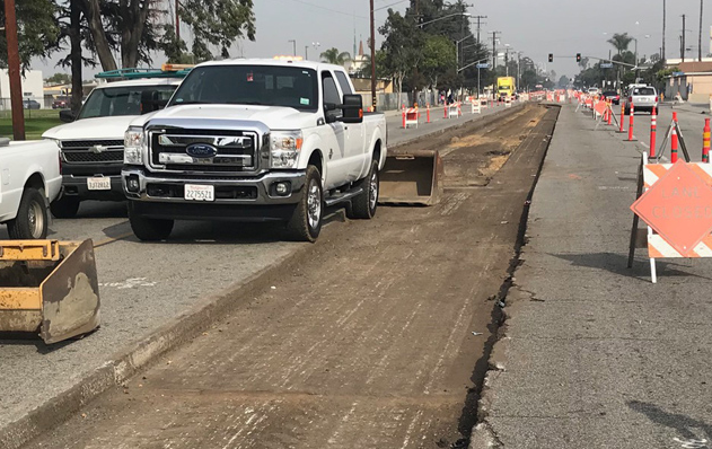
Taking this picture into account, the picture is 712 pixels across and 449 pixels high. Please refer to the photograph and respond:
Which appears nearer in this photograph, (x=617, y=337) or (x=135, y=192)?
(x=617, y=337)

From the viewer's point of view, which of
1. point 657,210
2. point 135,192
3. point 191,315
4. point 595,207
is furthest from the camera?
point 595,207

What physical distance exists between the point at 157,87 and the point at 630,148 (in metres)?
15.9

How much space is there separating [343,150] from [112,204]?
5418 mm

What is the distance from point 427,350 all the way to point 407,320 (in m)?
0.92

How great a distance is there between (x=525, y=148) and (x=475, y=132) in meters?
11.2

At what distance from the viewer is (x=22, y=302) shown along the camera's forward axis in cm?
652

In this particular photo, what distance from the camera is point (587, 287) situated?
8.90m

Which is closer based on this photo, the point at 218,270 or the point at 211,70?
the point at 218,270

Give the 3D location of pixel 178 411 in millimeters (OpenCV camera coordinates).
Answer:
(-1029, 1085, 5754)

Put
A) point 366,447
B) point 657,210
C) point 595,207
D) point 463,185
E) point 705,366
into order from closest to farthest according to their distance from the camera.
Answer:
point 366,447, point 705,366, point 657,210, point 595,207, point 463,185

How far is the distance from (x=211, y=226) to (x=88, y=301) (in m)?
6.39

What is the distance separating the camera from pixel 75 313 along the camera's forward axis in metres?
6.83

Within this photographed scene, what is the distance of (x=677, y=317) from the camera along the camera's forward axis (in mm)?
7661

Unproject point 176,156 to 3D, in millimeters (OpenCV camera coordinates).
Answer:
(-2004, -762, 11086)

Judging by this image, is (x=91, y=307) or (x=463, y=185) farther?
(x=463, y=185)

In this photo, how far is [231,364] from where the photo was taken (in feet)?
22.2

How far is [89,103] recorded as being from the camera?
15795 millimetres

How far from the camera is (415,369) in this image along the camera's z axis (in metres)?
6.61

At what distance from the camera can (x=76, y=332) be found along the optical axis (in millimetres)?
6839

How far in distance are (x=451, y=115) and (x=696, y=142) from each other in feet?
113

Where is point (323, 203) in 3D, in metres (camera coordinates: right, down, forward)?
(-0.40, -0.26, 12.19)

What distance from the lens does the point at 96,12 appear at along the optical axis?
4352 cm
